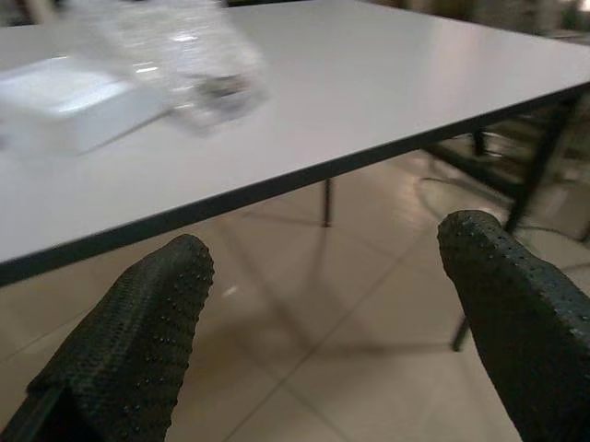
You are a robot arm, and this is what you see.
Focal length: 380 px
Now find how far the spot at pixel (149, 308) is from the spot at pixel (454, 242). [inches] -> 2.9 inches
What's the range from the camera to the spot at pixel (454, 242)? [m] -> 0.097 metres
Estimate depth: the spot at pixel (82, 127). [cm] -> 30.0 centimetres
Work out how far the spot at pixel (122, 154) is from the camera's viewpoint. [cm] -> 30.3 centimetres
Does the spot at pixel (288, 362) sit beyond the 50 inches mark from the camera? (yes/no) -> no
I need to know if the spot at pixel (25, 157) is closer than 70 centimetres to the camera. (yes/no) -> yes
